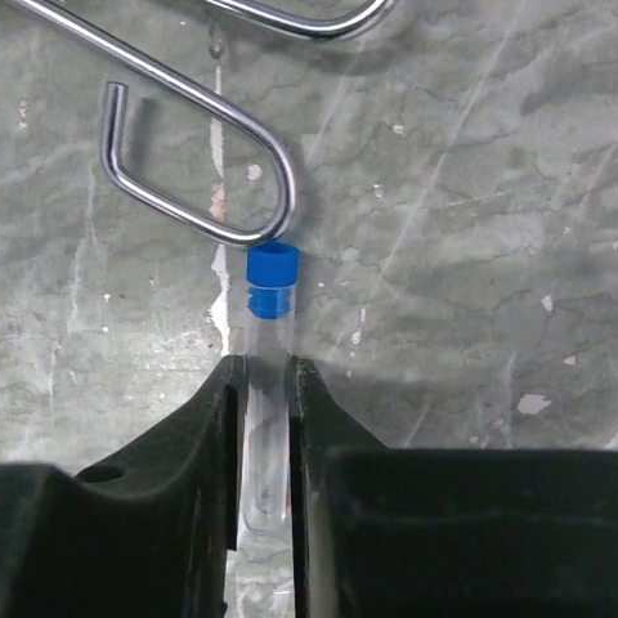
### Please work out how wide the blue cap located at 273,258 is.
1.2 centimetres.

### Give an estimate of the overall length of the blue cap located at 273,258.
1.9 centimetres.

